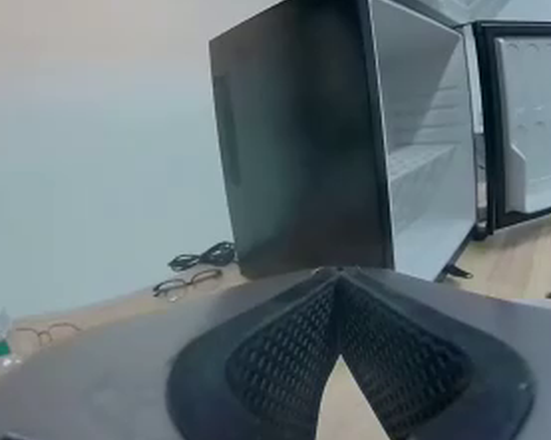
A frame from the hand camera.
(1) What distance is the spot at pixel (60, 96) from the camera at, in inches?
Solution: 29.0 in
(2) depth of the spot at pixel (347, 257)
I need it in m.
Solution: 0.387 m
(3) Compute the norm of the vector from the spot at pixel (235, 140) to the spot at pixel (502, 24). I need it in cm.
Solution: 59.4 cm
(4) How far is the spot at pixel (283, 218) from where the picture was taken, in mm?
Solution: 464 mm
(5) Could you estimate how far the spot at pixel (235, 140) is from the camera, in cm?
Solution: 50.4 cm
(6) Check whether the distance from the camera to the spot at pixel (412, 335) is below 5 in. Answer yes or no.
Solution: yes
